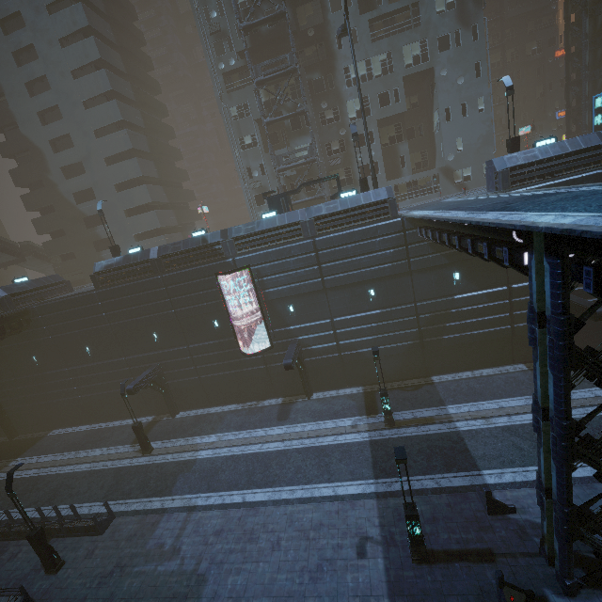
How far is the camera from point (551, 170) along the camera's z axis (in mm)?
18172

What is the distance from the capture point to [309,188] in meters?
32.0

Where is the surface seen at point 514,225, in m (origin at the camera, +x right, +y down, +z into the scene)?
(4.91, -1.74, 6.91)

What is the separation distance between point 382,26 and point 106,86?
29.4 m

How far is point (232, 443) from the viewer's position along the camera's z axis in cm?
2080

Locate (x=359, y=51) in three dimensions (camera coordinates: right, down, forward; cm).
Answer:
(568, -2413, 2908)

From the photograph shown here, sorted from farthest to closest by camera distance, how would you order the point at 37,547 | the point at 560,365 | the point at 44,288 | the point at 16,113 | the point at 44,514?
the point at 16,113
the point at 44,288
the point at 44,514
the point at 37,547
the point at 560,365

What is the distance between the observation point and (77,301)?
2456 cm

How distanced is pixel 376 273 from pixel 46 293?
28.5 metres

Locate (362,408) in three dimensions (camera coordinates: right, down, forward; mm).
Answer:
(4302, 7520, 21016)

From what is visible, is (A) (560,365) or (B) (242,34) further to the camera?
(B) (242,34)

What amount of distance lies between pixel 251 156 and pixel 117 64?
63.4 ft

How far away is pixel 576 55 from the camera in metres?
36.6

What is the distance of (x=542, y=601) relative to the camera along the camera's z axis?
9703 mm

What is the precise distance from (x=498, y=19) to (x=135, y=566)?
7327 cm

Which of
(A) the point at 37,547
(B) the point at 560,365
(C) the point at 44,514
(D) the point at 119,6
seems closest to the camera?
(B) the point at 560,365

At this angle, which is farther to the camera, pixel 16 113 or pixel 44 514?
pixel 16 113

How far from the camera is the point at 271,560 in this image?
12.9m

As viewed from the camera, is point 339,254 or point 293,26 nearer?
point 339,254

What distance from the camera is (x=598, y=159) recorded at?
17.7m

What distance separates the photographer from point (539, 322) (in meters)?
8.12

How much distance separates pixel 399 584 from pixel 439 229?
1566 cm

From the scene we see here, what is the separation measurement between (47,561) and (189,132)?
65.9 metres
